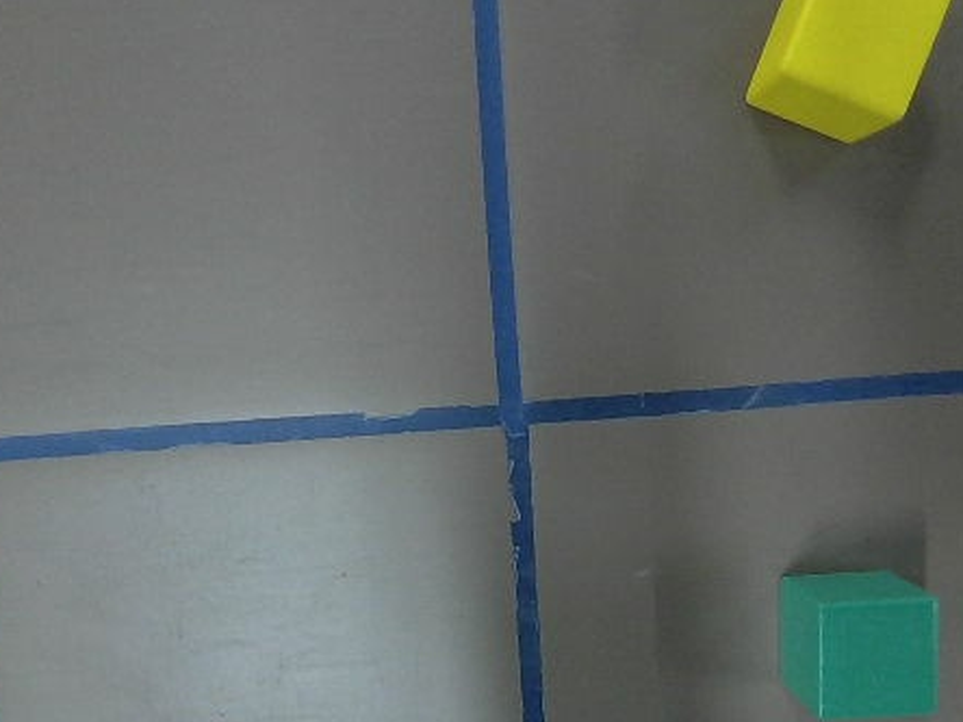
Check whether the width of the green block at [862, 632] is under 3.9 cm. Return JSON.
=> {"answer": false}
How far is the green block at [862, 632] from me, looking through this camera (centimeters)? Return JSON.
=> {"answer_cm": 40.1}
